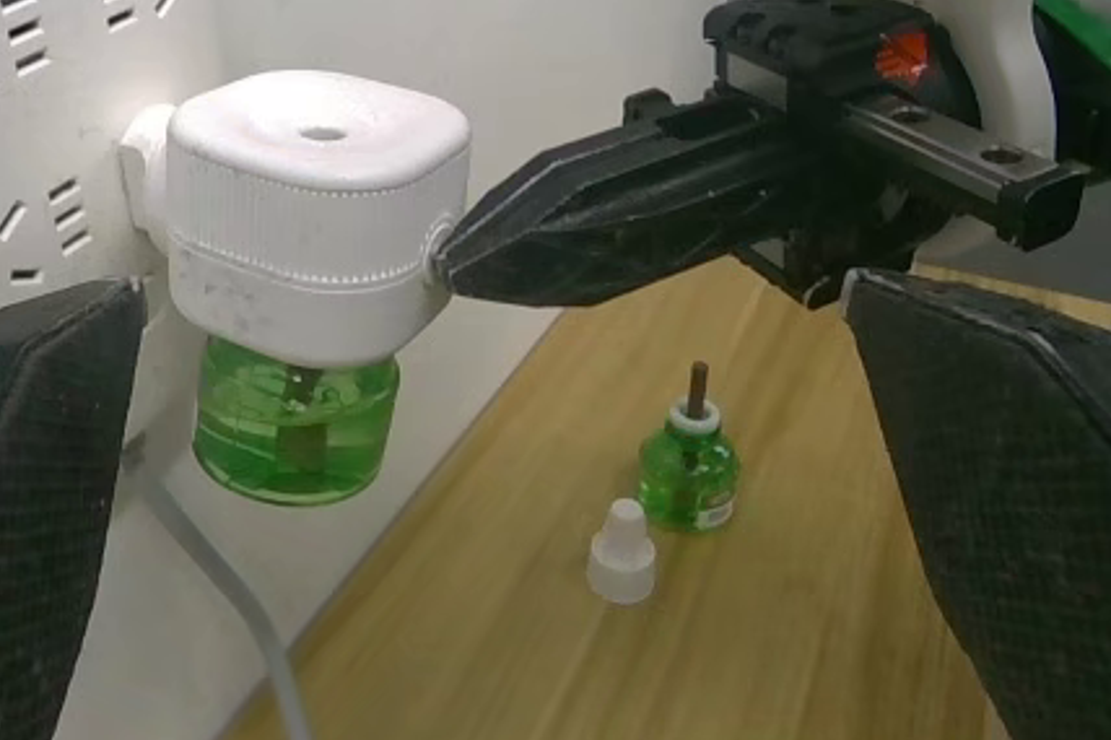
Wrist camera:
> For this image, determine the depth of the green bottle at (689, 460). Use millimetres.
427
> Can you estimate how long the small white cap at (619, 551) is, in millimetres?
40
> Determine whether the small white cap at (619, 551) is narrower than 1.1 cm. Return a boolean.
False
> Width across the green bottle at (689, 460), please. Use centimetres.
3.7
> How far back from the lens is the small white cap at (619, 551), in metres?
0.386
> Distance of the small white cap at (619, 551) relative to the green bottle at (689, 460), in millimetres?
60
